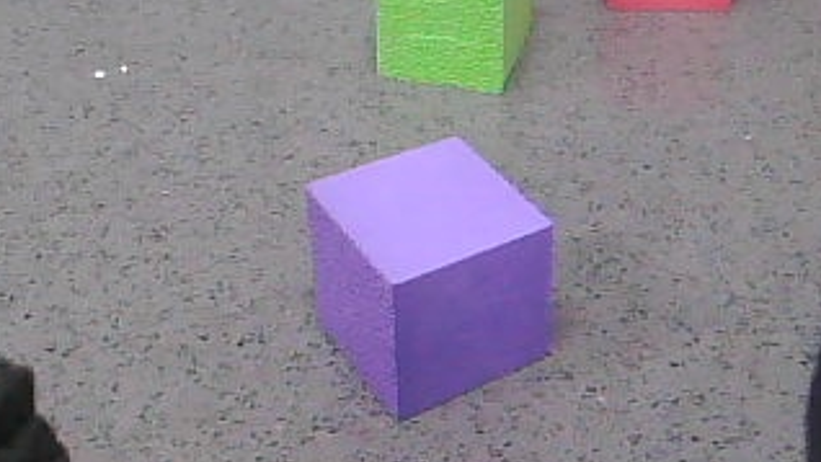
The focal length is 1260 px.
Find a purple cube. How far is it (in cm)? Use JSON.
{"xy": [429, 243], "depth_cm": 39.2}
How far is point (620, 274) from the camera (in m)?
0.473
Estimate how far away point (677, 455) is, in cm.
40.1
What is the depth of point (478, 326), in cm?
40.7
